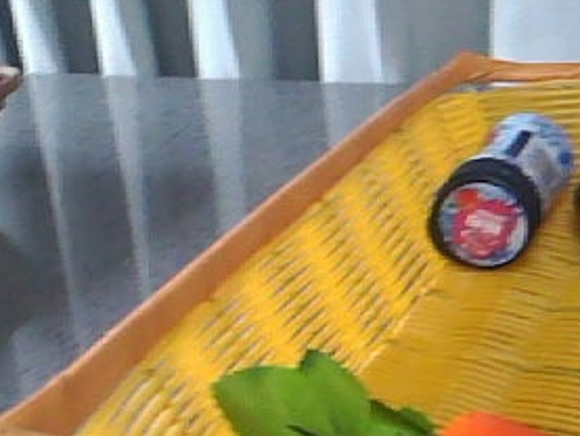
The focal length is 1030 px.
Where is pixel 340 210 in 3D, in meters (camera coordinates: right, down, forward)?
(0.020, -0.003, 0.413)

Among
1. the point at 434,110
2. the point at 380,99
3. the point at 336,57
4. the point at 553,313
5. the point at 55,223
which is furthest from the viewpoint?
the point at 336,57

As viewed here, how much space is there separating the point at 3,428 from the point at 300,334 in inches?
5.35

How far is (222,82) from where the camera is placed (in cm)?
83.5

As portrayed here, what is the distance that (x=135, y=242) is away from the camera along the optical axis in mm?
572

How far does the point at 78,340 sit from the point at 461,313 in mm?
172

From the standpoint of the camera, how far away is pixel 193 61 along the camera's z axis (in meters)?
0.899

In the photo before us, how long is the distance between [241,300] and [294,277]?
0.117 ft

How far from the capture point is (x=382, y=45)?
79.9cm

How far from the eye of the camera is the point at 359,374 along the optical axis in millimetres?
393

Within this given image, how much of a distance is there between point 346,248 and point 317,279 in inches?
1.15

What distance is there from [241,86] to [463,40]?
175 millimetres

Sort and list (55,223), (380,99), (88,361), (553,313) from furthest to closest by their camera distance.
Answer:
(380,99), (55,223), (553,313), (88,361)

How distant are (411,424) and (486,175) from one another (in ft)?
0.588

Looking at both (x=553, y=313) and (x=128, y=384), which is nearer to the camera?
(x=128, y=384)

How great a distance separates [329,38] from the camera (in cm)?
81.9

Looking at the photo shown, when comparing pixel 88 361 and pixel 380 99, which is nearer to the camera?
pixel 88 361

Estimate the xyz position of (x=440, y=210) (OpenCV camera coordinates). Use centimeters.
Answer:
(6.7, -0.4, 45.8)

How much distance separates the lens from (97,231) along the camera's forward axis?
589mm

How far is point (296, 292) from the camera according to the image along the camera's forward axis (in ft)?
1.225

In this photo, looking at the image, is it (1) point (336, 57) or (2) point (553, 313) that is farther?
(1) point (336, 57)

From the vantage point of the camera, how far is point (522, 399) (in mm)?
370

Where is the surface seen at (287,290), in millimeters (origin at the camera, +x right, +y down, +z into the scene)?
(-1, 26, 369)
